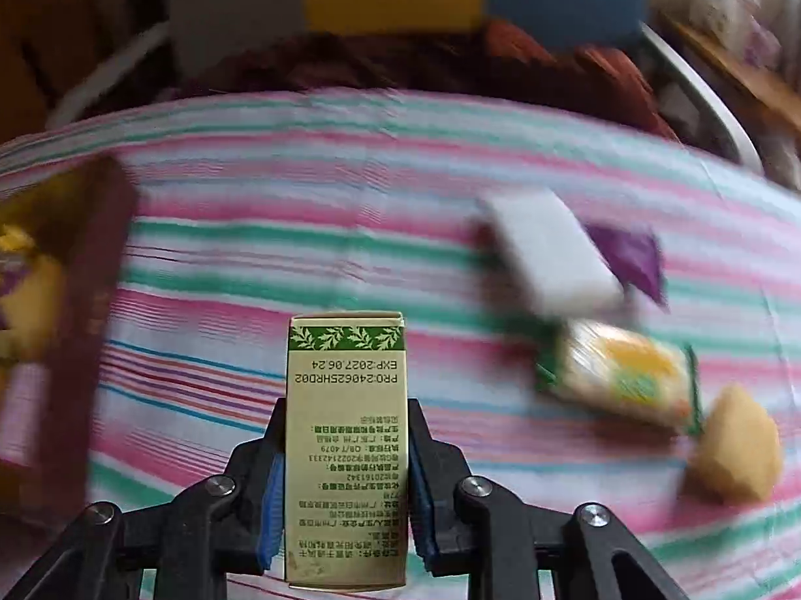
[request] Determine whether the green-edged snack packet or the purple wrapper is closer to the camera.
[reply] The green-edged snack packet
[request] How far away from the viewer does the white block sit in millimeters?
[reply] 212mm
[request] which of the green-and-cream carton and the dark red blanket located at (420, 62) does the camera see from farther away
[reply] The dark red blanket
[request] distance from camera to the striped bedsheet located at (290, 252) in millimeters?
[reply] 259mm
